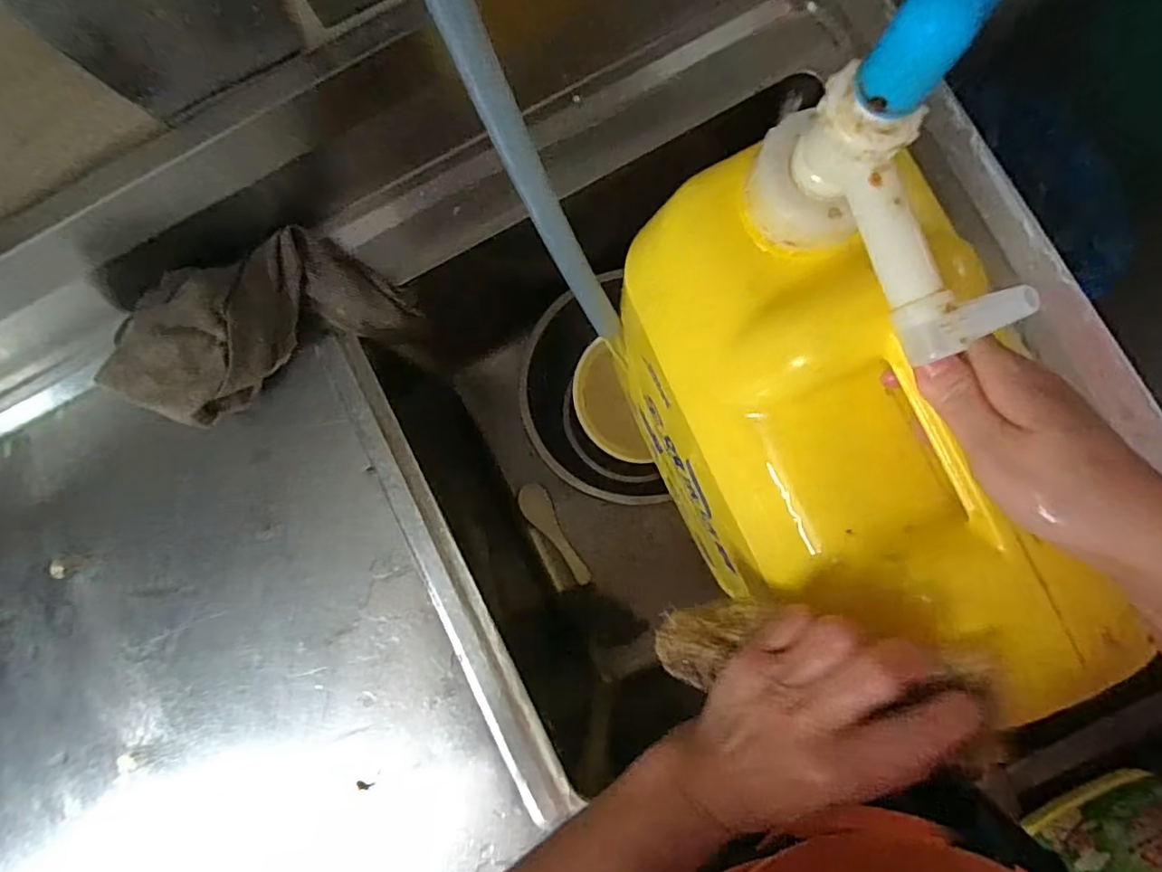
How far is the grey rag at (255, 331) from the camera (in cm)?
48.9
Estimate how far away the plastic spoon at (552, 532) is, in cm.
73.7
